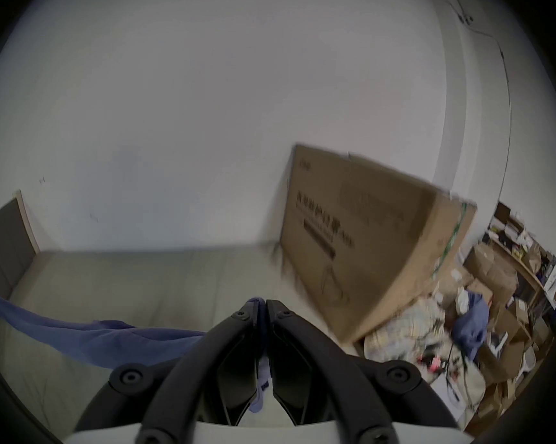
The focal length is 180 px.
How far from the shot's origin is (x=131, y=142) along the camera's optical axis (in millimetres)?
495

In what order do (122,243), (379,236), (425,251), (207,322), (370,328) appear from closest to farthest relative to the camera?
(425,251) → (379,236) → (370,328) → (207,322) → (122,243)

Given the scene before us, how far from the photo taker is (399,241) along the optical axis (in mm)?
316

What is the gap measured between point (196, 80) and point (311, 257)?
76.8 centimetres

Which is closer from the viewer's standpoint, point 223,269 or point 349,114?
point 223,269

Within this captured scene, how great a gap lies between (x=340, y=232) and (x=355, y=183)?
0.472ft

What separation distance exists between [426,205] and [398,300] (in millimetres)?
269

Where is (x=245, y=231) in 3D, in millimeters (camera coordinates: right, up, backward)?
(-152, -46, -854)

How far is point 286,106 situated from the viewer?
2.096 feet

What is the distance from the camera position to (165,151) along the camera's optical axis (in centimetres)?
56.6

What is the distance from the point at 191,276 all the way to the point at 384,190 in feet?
2.182

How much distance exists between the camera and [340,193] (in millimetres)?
494

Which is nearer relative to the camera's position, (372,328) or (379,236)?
(379,236)

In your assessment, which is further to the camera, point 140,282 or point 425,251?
point 140,282

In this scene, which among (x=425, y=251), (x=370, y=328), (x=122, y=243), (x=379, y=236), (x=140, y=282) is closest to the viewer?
(x=425, y=251)

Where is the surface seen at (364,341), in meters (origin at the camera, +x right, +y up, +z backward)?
(0.274, -0.368, -0.452)

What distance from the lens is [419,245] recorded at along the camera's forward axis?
0.912 feet

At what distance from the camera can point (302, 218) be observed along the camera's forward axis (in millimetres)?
703

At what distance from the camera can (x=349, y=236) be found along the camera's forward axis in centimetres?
46.3

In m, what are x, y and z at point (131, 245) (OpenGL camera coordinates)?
(-0.680, -0.110, -0.666)

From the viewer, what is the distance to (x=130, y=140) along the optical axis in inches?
19.29

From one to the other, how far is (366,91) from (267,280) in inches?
39.19

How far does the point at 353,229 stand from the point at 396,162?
0.871 m
